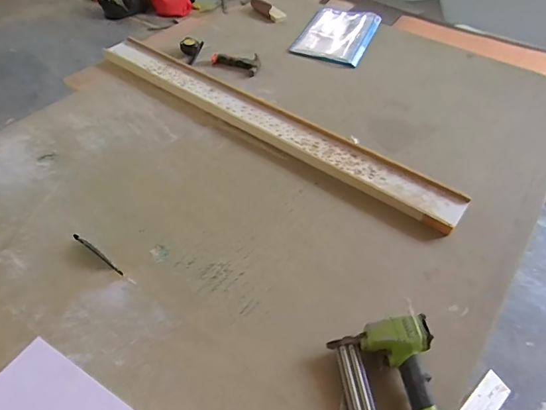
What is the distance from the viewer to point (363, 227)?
0.875 meters

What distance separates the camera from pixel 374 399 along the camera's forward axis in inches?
24.41

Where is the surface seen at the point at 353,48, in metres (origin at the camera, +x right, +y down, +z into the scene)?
(0.269, -0.524, 1.361)

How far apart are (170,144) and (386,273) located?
0.611 meters

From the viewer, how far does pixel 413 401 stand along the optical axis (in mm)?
623

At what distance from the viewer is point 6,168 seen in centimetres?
93.7

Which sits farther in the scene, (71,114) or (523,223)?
(71,114)

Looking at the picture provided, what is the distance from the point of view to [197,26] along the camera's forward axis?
1.435 meters

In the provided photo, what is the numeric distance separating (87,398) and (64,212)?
1.469 ft

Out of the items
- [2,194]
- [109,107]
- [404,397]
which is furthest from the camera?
[109,107]

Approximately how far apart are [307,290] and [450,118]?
65.5 centimetres

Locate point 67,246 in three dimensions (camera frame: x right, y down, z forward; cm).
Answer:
(-42.0, 8.4, 81.4)

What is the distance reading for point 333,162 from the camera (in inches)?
38.75

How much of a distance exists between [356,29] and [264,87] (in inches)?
18.25

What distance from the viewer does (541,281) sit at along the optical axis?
163.0cm

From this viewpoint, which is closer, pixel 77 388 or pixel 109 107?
pixel 77 388

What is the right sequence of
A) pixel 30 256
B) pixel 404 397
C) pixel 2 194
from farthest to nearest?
pixel 2 194 > pixel 30 256 > pixel 404 397

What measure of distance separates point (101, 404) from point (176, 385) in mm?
123

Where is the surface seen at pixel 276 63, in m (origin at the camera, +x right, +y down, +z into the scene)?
(0.011, -0.452, 1.300)

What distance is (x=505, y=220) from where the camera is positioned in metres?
0.903

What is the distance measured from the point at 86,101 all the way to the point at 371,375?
999 millimetres

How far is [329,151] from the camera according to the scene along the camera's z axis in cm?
100.4

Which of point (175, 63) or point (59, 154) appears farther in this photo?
point (175, 63)
